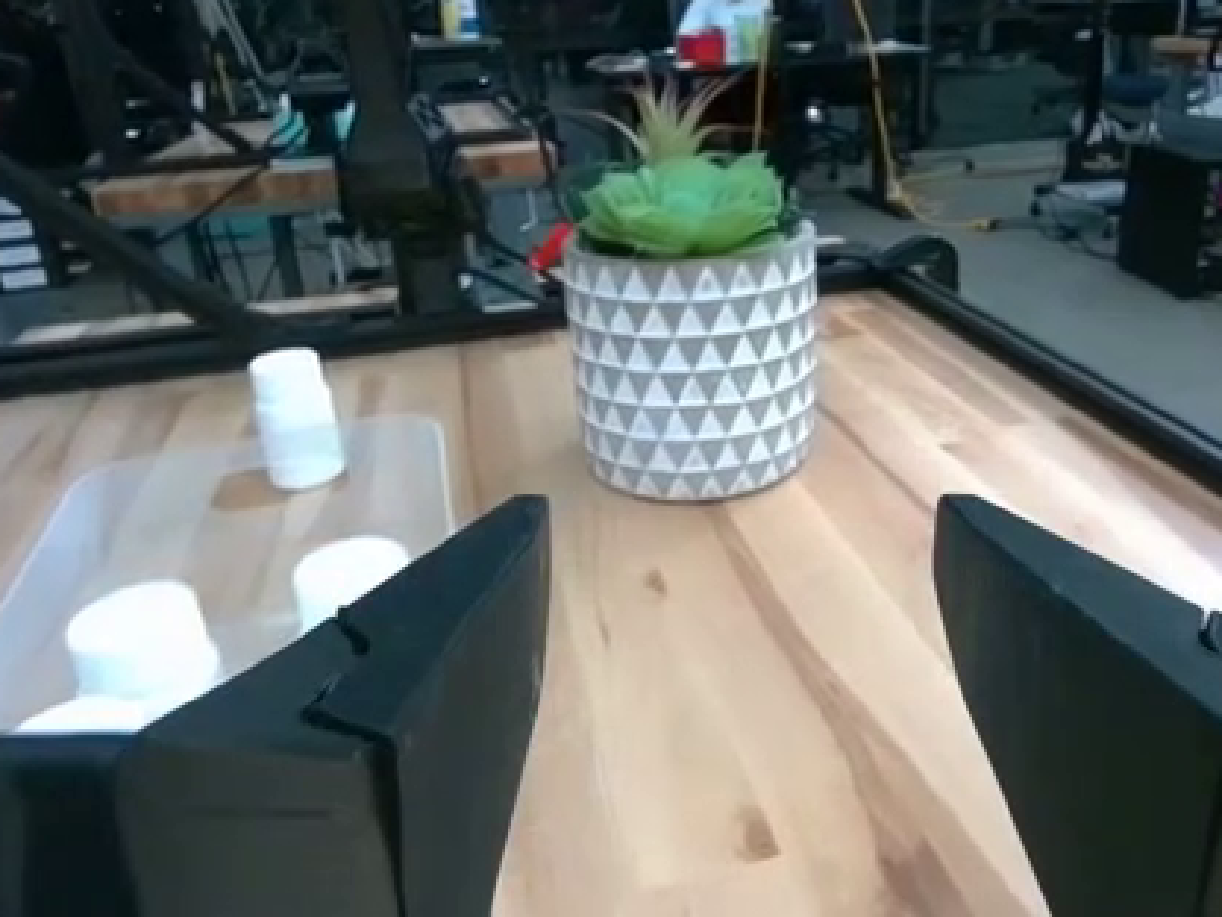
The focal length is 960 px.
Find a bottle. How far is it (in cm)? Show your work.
Position in the image: (298, 418)
Edges: (278, 350), (313, 487)
Span in pixels = √((313 − 278)² + (487 − 350)²) = 141 px
Actual span ≈ 7.8 cm
Depth = focal length × actual span / span in pixels = 960 × 7.8 / 141 = 53.1 cm
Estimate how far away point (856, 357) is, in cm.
66.7
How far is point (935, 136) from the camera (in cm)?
446.9
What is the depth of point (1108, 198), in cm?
392.7
